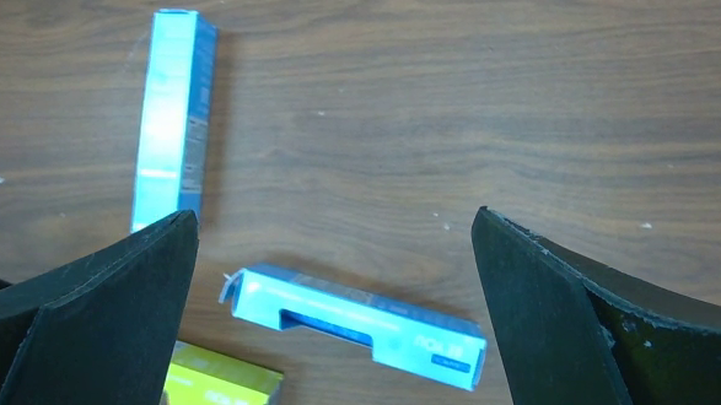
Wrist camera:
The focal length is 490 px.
end effector tip to the blue carton at (435, 345) distance = 183 millimeters.
claw tip to the yellow carton at (222, 393) distance = 223 millimeters.
